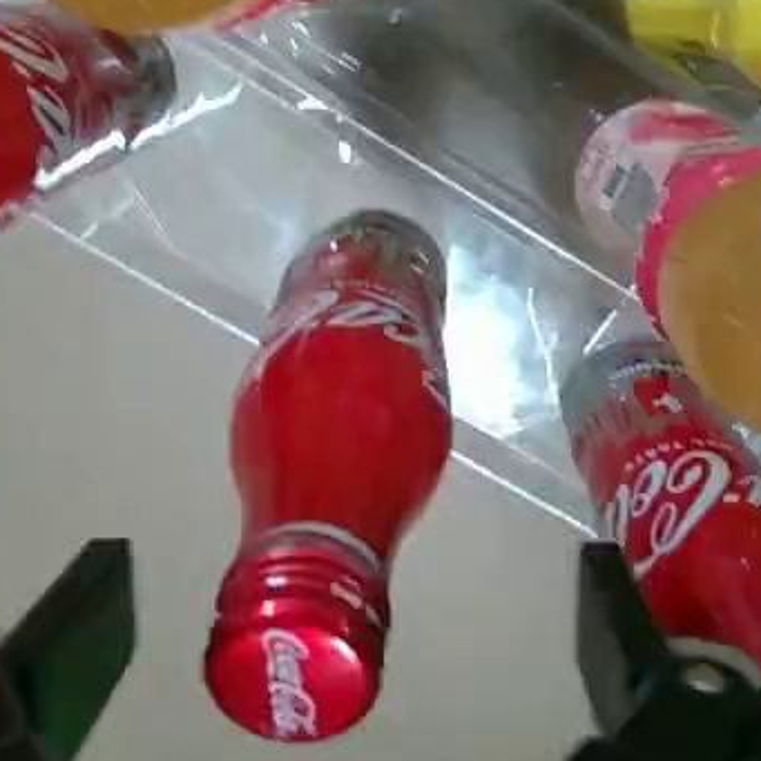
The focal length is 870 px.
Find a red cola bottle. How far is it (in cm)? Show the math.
Pixel: (344, 405)
Endpoints: (232, 465), (433, 488)
Size in the image = sqrt((433 - 232)^2 + (488 - 465)^2) = 202 px
Physical size: about 4.1 cm
Depth = focal length * physical size / size in the image = 870 * 4.1 / 202 = 17.7 cm
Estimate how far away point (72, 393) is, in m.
0.49
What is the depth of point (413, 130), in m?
0.44
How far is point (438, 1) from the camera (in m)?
0.42
